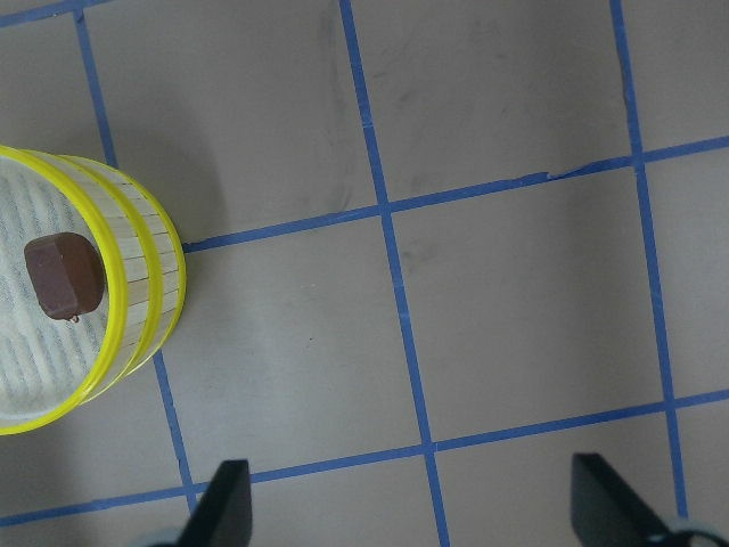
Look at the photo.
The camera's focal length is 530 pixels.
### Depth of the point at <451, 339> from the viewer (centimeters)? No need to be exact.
50 cm

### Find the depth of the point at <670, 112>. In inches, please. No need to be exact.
19 in

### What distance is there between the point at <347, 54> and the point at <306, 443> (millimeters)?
371 mm

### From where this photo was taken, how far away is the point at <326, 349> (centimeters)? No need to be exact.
51 cm

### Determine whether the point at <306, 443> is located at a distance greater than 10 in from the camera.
Yes

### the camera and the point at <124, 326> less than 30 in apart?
Yes

